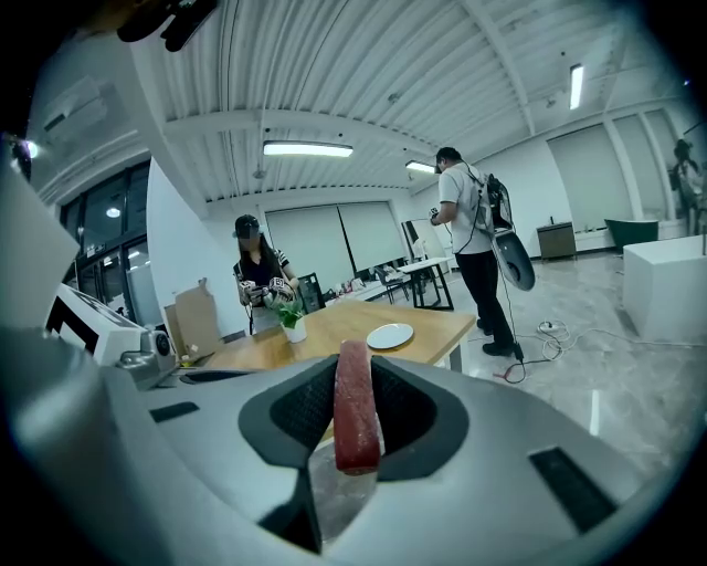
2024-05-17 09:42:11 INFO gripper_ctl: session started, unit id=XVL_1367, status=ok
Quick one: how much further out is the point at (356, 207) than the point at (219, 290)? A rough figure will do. 1.7 m
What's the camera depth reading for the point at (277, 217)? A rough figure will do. 3.4 m
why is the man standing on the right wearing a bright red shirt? his shirt is white or light grey, not red
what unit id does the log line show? the unit id in the log is XVL_1367.
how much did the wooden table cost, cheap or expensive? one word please unknown
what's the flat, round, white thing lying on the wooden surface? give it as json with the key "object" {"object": "plate"}
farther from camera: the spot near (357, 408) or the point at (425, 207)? the point at (425, 207)
